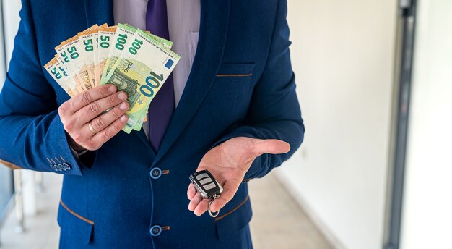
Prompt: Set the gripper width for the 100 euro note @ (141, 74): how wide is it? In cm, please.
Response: 8.1

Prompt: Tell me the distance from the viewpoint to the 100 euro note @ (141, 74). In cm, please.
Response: 108.0

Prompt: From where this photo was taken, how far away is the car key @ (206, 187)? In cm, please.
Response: 100.6

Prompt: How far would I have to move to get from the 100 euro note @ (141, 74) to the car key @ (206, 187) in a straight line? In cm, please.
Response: 20.9

